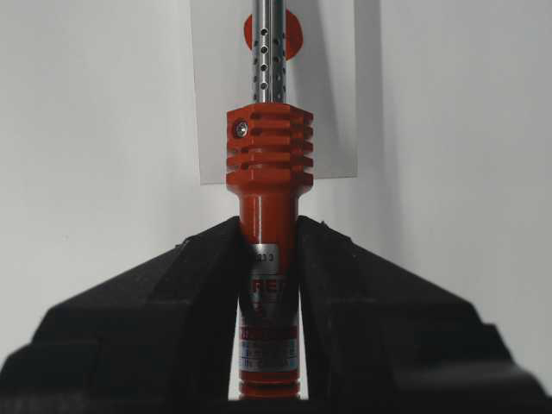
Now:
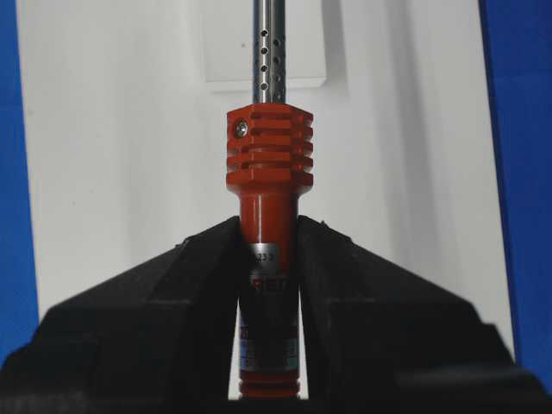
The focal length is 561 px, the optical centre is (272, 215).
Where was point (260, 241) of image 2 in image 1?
moved
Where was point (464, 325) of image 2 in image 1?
on the gripper
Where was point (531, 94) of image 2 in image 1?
out of view
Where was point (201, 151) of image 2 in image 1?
hidden
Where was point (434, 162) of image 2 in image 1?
[486, 268]
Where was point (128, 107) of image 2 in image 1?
[104, 199]
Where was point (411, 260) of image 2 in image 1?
hidden
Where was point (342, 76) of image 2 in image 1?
[378, 158]
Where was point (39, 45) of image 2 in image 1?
out of view
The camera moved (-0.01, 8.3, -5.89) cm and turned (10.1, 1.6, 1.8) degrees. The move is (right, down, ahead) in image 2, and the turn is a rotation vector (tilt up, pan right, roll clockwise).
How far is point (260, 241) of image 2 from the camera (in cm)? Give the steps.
Match in image 1: it moved, so can't triangulate
Estimated depth ≈ 14.9 cm
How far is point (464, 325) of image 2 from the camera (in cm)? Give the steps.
Match in image 1: it moves with the camera, so can't triangulate
Estimated depth ≈ 7.7 cm
